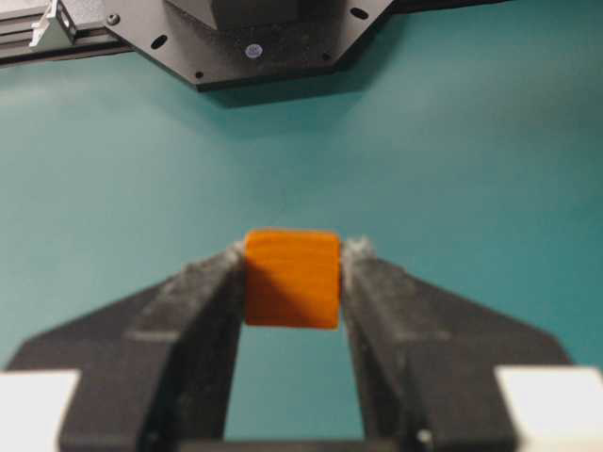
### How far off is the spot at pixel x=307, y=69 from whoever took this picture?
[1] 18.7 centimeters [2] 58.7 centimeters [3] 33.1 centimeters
[3] 33.1 centimeters

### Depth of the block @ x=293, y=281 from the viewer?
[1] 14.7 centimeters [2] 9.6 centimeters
[1] 14.7 centimeters

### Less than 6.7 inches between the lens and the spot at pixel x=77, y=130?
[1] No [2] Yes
[1] No

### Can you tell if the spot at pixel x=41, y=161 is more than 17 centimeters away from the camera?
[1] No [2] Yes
[2] Yes

